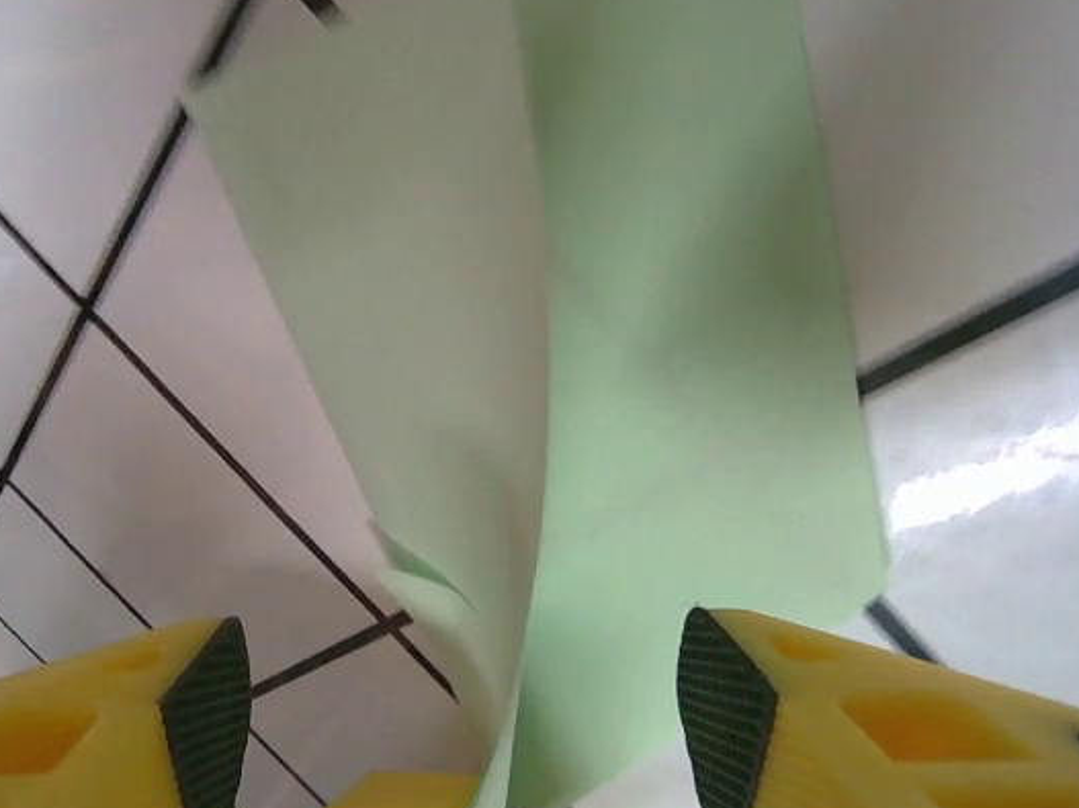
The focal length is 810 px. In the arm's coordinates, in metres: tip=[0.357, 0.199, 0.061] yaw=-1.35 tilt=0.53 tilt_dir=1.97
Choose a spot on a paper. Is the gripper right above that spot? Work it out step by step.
Paper: pixel (695, 469)
Spot straight below the gripper: (613, 429)
Gap right in the image ~ 0.013 m
Gap up in the image ~ -0.004 m
Image right, in the arm's axes = (cos(yaw), sin(yaw)) = (cos(-1.35), sin(-1.35)) = (0.219, -0.976)
Image up, in the arm's axes = (-sin(yaw), cos(yaw)) = (0.976, 0.219)
Move = gap right * image right + gap up * image up = 0.013 * (0.219, -0.976) + (-0.004) * (0.976, 0.219) = (-0.001, -0.014) m
Goal = tip + move = (0.357, 0.199) + (-0.001, -0.014) = (0.356, 0.185) m
Distance to move = sqrt((-0.001)**2 + (-0.014)**2) = 0.014 m
Lined up (within 0.02 m)? 0.014 < 0.02, so yes
